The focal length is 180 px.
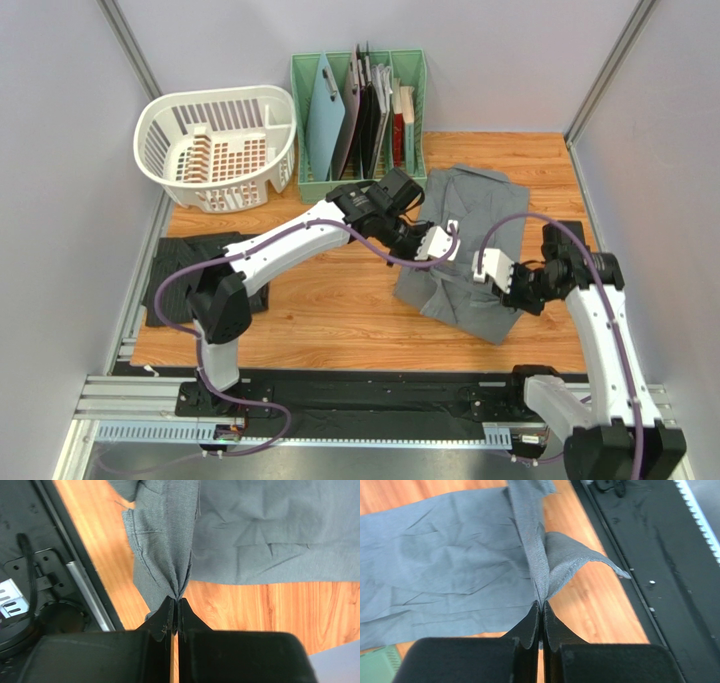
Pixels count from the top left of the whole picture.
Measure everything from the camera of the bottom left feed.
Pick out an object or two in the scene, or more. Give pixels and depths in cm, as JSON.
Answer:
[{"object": "cloth", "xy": [262, 526], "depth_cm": 26.1}]

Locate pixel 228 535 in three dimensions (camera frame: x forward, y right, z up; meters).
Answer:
(0.264, 0.074, 0.065)

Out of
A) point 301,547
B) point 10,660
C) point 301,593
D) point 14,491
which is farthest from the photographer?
point 301,593

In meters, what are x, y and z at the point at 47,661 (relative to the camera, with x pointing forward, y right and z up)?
(0.031, -0.023, -0.014)

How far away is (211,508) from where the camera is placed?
246mm

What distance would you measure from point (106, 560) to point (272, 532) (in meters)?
0.24

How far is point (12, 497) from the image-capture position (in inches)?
8.55

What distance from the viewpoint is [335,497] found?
0.796ft

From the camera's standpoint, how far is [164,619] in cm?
9.6

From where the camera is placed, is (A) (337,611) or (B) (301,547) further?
(A) (337,611)

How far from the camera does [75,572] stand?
259mm

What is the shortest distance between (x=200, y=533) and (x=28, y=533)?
226 millimetres

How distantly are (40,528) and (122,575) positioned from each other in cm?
11.9

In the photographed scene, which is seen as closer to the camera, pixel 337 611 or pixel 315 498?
pixel 315 498

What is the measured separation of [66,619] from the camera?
0.23 m

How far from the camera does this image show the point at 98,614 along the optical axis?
0.938 feet

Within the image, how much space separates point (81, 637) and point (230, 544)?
0.863 feet

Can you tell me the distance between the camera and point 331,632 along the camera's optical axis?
1.227ft
